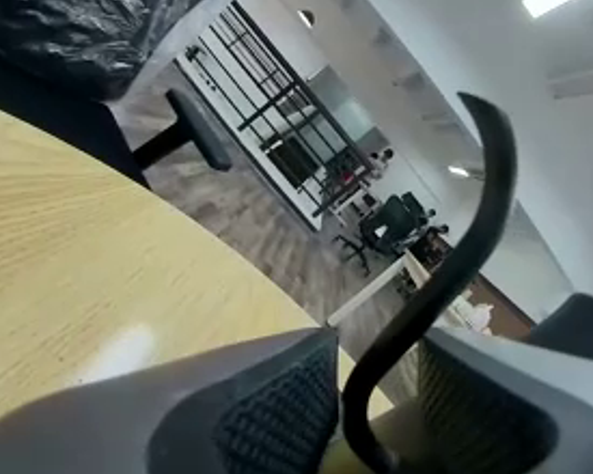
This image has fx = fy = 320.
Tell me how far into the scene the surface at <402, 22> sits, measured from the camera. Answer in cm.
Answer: The depth is 316.3 cm.
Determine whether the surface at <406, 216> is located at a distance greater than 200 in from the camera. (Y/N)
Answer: N
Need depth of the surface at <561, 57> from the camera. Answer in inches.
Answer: That's 104.1 in.
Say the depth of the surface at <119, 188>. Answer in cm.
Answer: 26.8 cm, roughly.
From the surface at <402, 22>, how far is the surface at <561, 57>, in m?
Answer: Approximately 2.069 m.
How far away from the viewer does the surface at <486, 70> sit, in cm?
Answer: 319.9 cm or so.
